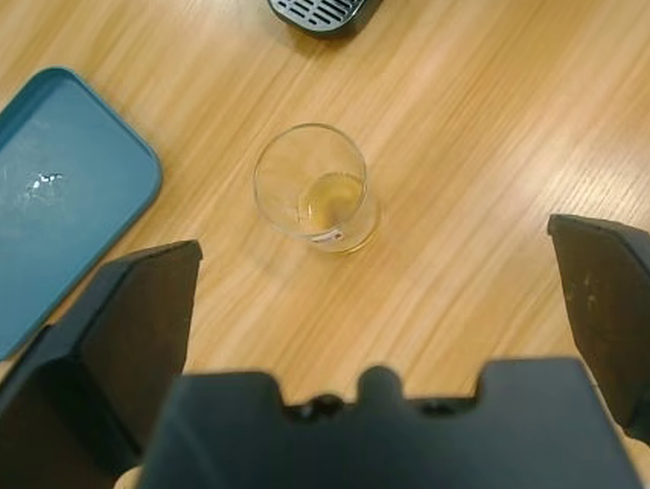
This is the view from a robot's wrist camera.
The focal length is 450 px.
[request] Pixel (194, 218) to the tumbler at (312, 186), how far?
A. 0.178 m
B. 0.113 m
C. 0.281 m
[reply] B
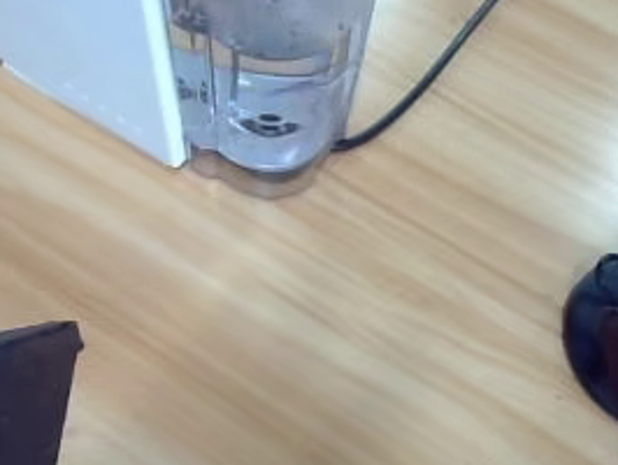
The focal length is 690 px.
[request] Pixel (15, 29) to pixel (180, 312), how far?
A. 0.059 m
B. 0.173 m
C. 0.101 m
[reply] B
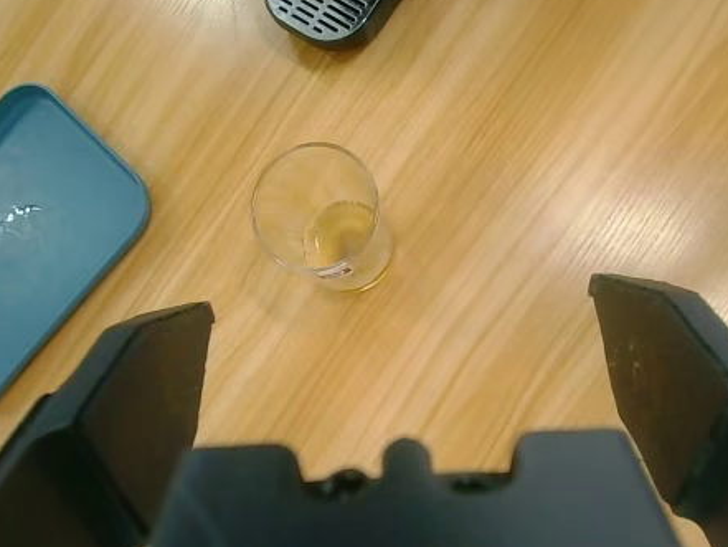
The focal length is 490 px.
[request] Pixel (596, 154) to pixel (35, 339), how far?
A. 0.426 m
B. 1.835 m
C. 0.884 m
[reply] A
